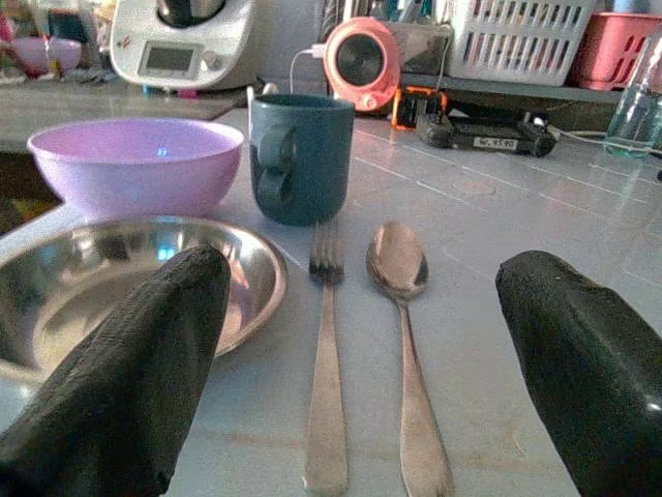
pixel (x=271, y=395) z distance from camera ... 18.1 cm.
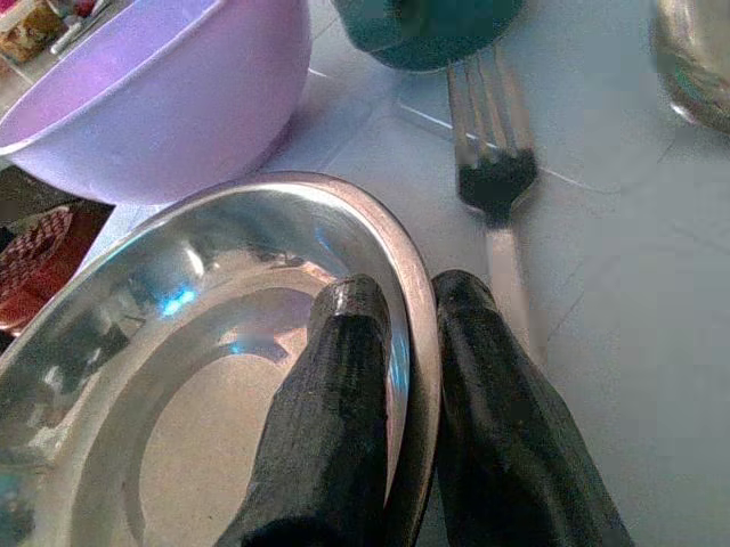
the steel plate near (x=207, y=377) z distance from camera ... 15.1 cm.
